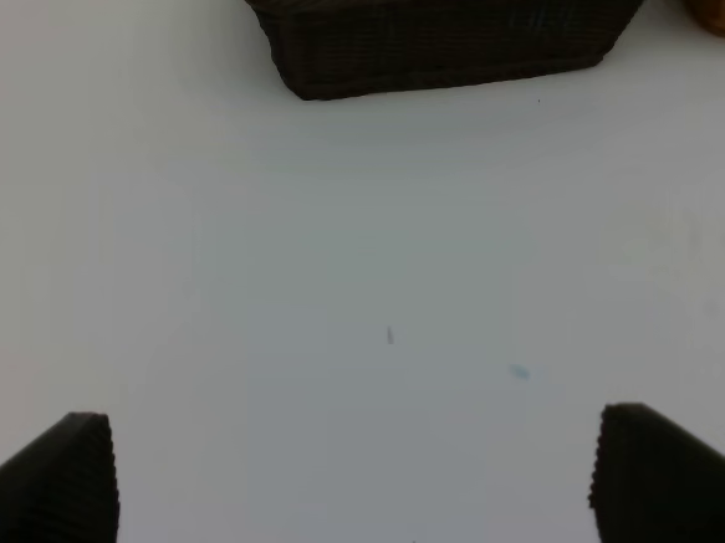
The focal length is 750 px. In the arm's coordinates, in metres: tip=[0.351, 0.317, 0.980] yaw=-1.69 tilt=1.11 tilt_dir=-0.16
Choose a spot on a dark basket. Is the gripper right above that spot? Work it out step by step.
Dark basket: pixel (452, 41)
Going straight down, the gripper lands: below the picture
Error right in the picture ~ 0.077 m
Error up in the picture ~ 0.311 m
Picture right, in the arm's axes = (cos(yaw), sin(yaw)) = (cos(-1.69), sin(-1.69)) = (-0.119, -0.993)
Picture up, in the arm's axes = (-sin(yaw), cos(yaw)) = (0.993, -0.119)
Move = error right * picture right + error up * picture up = 0.077 * (-0.119, -0.993) + 0.311 * (0.993, -0.119) = (0.300, -0.113) m
Target = tip + move = (0.351, 0.317) + (0.300, -0.113) = (0.651, 0.204) m
Length of the move = sqrt(0.300**2 + (-0.113)**2) = 0.321 m
Lined up (within 0.02 m)? 0.321 >= 0.02, so no
